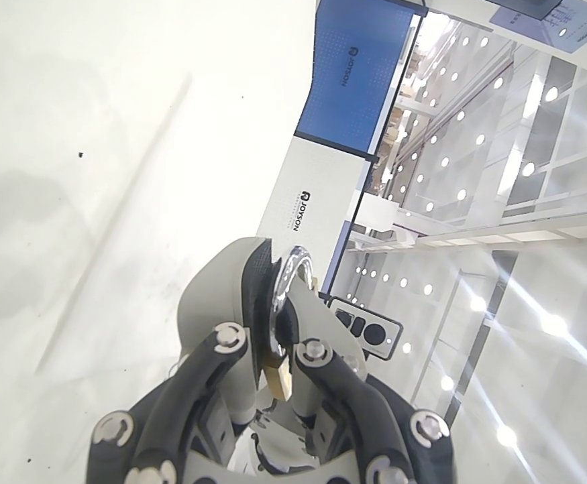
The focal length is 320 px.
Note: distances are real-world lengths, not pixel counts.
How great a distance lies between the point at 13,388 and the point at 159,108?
0.539 feet

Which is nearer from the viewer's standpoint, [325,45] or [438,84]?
[325,45]

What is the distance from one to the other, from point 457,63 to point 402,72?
5398 mm

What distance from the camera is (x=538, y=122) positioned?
19.402 feet

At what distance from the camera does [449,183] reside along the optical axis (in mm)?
7419

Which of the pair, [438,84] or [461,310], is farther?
[438,84]

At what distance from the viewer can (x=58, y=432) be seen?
19.0 centimetres

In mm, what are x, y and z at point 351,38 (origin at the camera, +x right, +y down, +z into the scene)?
(516, -1825, 3008)

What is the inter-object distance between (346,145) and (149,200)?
3.02 metres

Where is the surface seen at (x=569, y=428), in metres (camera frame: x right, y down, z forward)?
(4.106, 2.731, 4.396)

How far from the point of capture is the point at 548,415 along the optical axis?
15.462ft

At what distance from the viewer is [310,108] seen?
3053 millimetres

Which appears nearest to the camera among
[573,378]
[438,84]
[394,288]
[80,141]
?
[80,141]

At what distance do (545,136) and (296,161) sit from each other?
5269 mm

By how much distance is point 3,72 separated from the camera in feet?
0.30

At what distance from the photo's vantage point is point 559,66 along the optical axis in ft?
18.77

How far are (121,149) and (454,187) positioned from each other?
317.06 inches

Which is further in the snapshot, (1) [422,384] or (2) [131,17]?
(1) [422,384]

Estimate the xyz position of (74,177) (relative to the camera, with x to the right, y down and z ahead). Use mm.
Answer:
(-97, -29, 138)

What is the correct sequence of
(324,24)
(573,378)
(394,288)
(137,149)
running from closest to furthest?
(137,149) < (324,24) < (573,378) < (394,288)

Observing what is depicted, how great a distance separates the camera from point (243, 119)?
34.1 cm

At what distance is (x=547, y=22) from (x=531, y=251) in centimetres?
432.5

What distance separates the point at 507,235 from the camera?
5.95 metres
